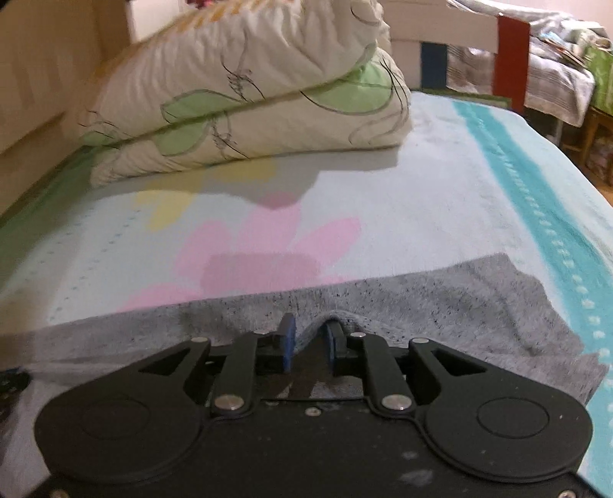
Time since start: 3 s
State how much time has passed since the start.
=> 3 seconds
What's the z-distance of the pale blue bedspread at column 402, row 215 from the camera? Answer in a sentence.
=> Along the camera's viewing axis, the pale blue bedspread at column 402, row 215 is 10.8 inches out.
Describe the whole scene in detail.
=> A bed is covered with a pale spread that has pink and yellow flower shapes and a turquoise band along the right side. Two cream pillows with green leafy designs are stacked near the head of the bed, and a crumpled grey cloth lies closer to the camera. A black two-fingered gripper reaches in from the bottom of the view.
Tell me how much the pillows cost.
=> I can't tell from the photo.
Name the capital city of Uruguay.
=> The capital of Uruguay is Montevideo.
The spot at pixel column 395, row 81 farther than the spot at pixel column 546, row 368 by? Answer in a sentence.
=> The depth of the spot at pixel column 395, row 81 exceeds that of the spot at pixel column 546, row 368 by 6.6 inches.
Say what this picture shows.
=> It shows a black robotic gripper over a grey cloth on a flower-patterned bed with two stacked pillows.
